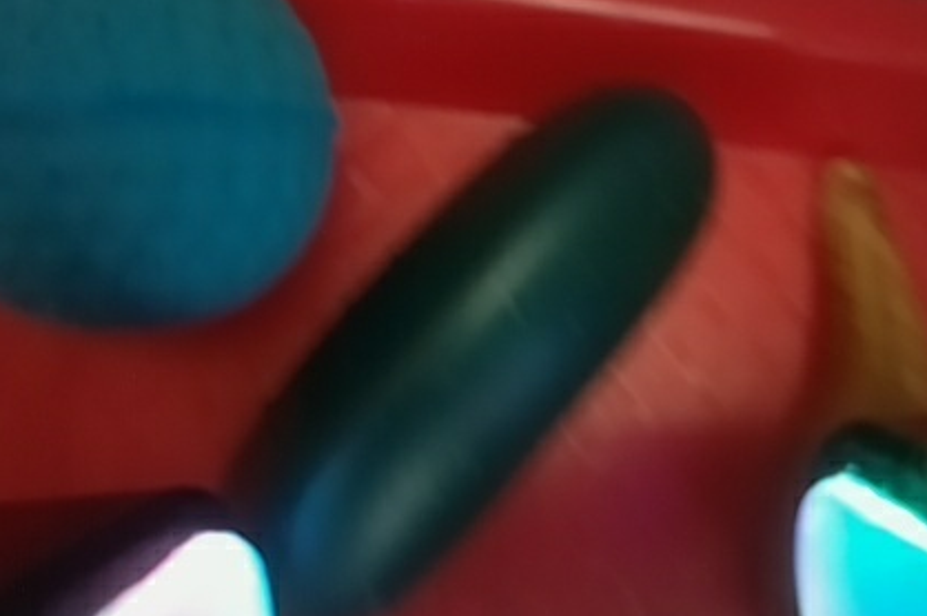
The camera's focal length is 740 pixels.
Planning a pinch grasp on the plastic pickle: how wide is it, in cm? Digits only.
2.2
The blue ball — depth, in cm? Digits only.
5.5
Please estimate the real-world length of the plastic pickle, taking its longest visible dimension. I need it in cm. Digits only.
6.3
How far apart are the plastic pickle at (482, 344) and the blue ball at (105, 111) in real space, point to point, in cm? Digits only.
3.7
How far is the plastic pickle from where the picture was taken, in cm? Digits only.
6.8
